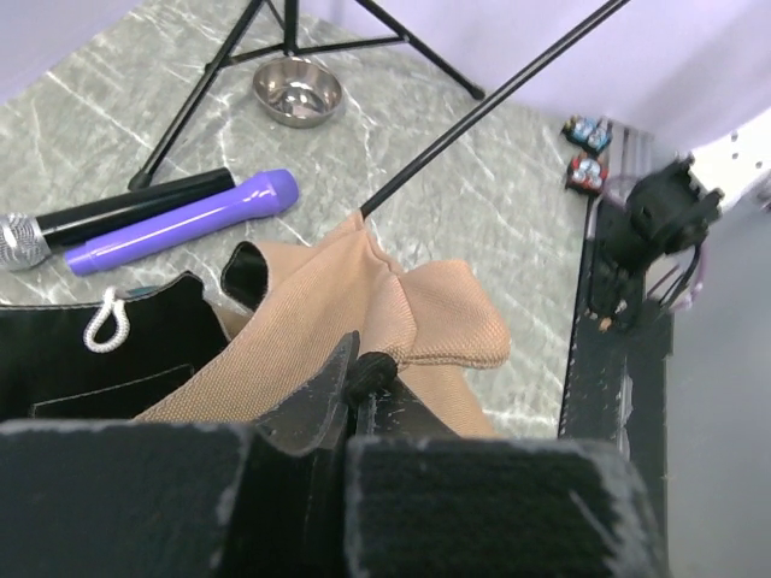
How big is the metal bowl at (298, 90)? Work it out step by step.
Physical size: about 10.5 cm
Edges: (274, 59), (322, 123)
Apparent size = sqrt((322 - 274)^2 + (123 - 59)^2) = 80 px
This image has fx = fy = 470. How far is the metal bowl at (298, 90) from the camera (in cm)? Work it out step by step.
Distance = focal length * physical size / apparent size = 470 * 10.5 / 80 = 61.7 cm
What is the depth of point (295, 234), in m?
0.530
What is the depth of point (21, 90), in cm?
54.7
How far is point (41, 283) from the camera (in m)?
0.440
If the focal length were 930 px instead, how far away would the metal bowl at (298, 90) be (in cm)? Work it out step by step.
Distance = focal length * physical size / apparent size = 930 * 10.5 / 80 = 122.1 cm
